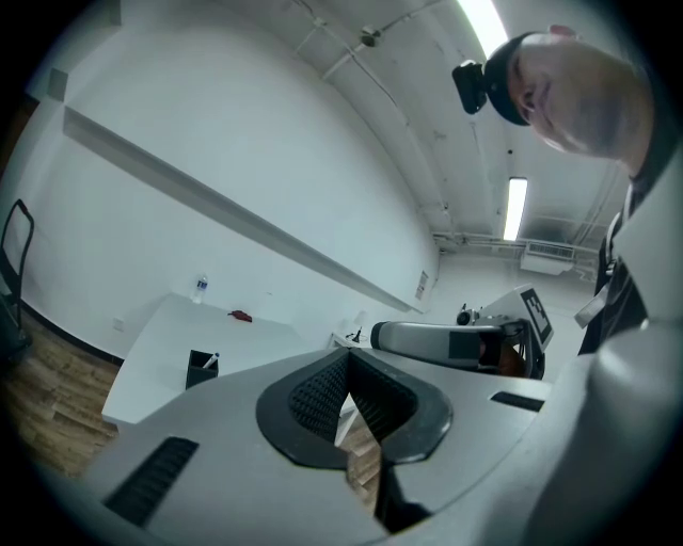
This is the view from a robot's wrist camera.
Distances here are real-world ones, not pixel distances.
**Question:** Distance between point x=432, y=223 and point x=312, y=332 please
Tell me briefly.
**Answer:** The 3D distance between point x=432, y=223 and point x=312, y=332 comes to 8.9 feet.

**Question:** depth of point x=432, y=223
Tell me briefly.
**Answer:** Along the camera's viewing axis, point x=432, y=223 is 8.8 feet out.

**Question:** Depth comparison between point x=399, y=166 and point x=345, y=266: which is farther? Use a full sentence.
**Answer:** Comparing how far point x=399, y=166 and point x=345, y=266 are from the camera, the farther is point x=399, y=166.

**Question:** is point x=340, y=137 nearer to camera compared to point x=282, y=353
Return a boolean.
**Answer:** false

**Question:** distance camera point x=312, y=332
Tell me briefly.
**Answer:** The picture puts point x=312, y=332 at a depth of 5.1 feet.

